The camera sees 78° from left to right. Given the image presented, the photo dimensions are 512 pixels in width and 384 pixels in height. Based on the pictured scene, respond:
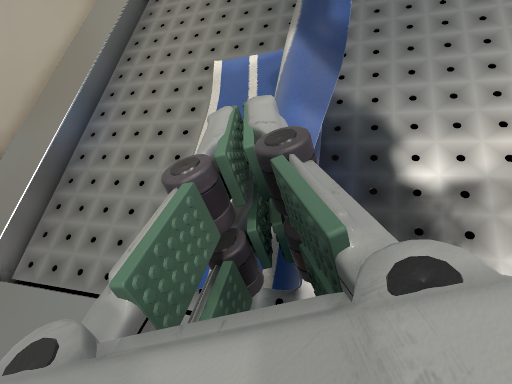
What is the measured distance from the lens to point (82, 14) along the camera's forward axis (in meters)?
0.543

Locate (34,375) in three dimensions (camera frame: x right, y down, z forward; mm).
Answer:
(-30, 25, 42)

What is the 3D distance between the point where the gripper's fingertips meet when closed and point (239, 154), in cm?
2.3

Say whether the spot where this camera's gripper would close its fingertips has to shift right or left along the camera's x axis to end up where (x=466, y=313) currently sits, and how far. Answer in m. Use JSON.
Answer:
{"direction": "right", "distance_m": 0.020}

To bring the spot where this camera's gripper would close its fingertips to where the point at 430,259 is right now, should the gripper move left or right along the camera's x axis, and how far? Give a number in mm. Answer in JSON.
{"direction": "right", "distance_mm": 21}

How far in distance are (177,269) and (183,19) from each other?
52.5 cm

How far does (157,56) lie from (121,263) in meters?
0.479

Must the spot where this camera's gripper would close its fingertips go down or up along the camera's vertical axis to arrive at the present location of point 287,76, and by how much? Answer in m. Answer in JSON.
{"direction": "up", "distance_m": 0.064}

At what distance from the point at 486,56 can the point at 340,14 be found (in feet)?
0.624

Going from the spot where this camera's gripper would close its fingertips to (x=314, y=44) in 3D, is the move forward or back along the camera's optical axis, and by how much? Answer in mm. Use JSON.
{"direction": "forward", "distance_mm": 83}

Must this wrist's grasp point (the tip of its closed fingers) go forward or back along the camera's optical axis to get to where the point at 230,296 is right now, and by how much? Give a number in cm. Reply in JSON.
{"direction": "back", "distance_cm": 3.7}

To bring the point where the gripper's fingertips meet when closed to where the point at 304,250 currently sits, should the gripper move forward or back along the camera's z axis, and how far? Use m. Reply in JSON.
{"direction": "back", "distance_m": 0.037}

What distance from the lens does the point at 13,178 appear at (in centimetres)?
38.3

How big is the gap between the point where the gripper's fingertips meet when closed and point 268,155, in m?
0.048

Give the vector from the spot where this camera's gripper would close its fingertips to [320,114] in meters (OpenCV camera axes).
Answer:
(0.037, -0.038, 0.057)

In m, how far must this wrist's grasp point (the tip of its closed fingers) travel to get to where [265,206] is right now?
0.015

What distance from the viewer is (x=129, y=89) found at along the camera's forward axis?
452 mm

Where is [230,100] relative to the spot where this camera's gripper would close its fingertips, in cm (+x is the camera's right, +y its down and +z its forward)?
(-3.2, -10.4, 25.7)

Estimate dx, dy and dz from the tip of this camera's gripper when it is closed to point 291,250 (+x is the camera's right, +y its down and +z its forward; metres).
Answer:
(0.010, 0.027, -0.026)

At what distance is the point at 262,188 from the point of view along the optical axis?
98 mm
